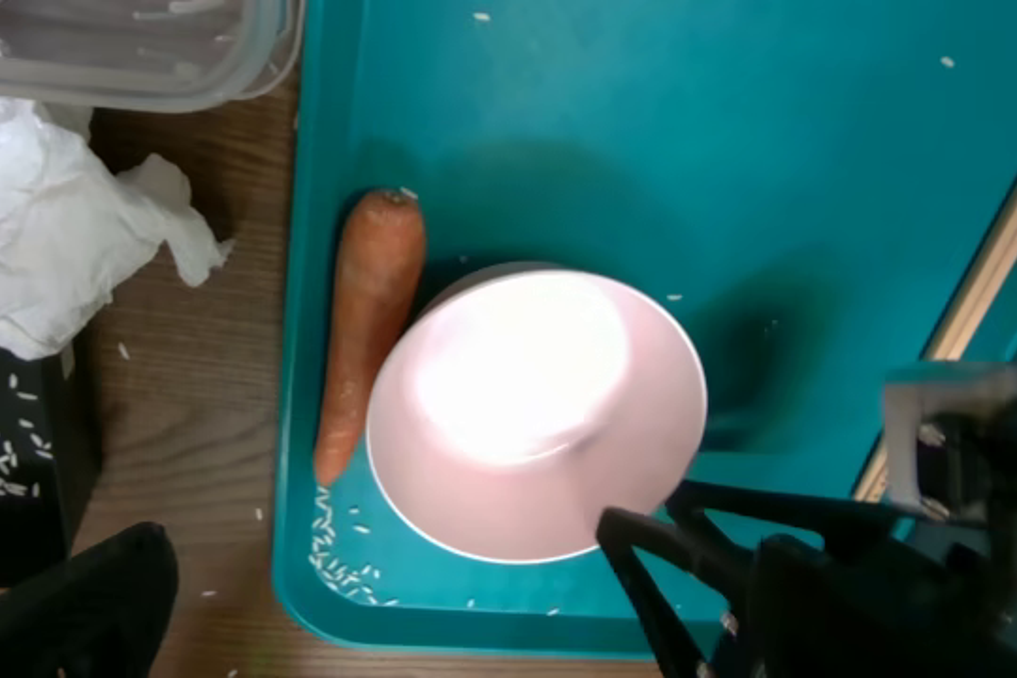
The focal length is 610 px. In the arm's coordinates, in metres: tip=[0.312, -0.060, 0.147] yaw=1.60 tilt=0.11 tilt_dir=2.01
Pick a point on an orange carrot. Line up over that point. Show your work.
Orange carrot: pixel (381, 251)
Where the gripper would land: (424, 282)
Offset right in the image ≈ -0.015 m
Offset up in the image ≈ 0.015 m
Image right, in the arm's axes = (cos(yaw), sin(yaw)) = (cos(1.60), sin(1.60)) = (-0.029, 1.000)
Image up, in the arm's axes = (-sin(yaw), cos(yaw)) = (-1.000, -0.029)
Move = offset right × image right + offset up × image up = -0.015 × (-0.029, 1.000) + 0.015 × (-1.000, -0.029) = (-0.015, -0.015) m
New position = tip + move = (0.312, -0.060) + (-0.015, -0.015) = (0.297, -0.075) m
Length of the move = √((-0.015)² + (-0.015)²) = 0.021 m
Already lined up (within 0.02 m)? 0.021 ≥ 0.02, so no
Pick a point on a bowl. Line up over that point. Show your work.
Bowl: pixel (535, 407)
Where the gripper would land: (424, 282)
Offset right in the image ≈ 0.045 m
Offset up in the image ≈ -0.059 m
Image right, in the arm's axes = (cos(yaw), sin(yaw)) = (cos(1.60), sin(1.60)) = (-0.029, 1.000)
Image up, in the arm's axes = (-sin(yaw), cos(yaw)) = (-1.000, -0.029)
Move = offset right × image right + offset up × image up = 0.045 × (-0.029, 1.000) + (-0.059) × (-1.000, -0.029) = (0.058, 0.047) m
New position = tip + move = (0.312, -0.060) + (0.058, 0.047) = (0.370, -0.013) m
Length of the move = √(0.058² + 0.047²) = 0.075 m
Already lined up (within 0.02 m)? 0.075 ≥ 0.02, so no
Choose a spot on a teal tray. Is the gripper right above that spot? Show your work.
Teal tray: pixel (741, 153)
Where the gripper would land: (424, 282)
Offset right in the image ≈ 0.118 m
Offset up in the image ≈ 0.043 m
Image right, in the arm's axes = (cos(yaw), sin(yaw)) = (cos(1.60), sin(1.60)) = (-0.029, 1.000)
Image up, in the arm's axes = (-sin(yaw), cos(yaw)) = (-1.000, -0.029)
Move = offset right × image right + offset up × image up = 0.118 × (-0.029, 1.000) + 0.043 × (-1.000, -0.029) = (-0.046, 0.117) m
New position = tip + move = (0.312, -0.060) + (-0.046, 0.117) = (0.266, 0.057) m
Length of the move = √((-0.046)² + 0.117²) = 0.126 m
Lined up (within 0.02 m)? 0.126 ≥ 0.02, so no
